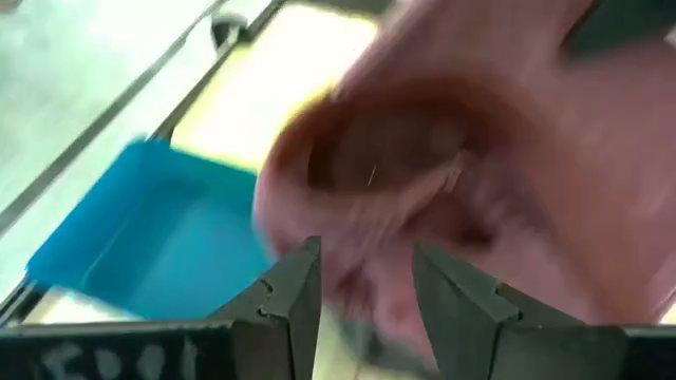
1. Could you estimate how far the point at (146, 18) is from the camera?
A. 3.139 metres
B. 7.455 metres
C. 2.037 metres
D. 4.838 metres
C
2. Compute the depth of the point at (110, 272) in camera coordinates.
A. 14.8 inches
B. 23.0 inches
A
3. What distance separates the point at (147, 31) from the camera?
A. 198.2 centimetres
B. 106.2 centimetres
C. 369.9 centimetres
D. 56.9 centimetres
A
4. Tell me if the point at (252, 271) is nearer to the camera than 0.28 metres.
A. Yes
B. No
B
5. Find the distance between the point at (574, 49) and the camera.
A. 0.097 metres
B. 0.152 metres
B
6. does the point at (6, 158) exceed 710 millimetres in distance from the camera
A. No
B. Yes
B
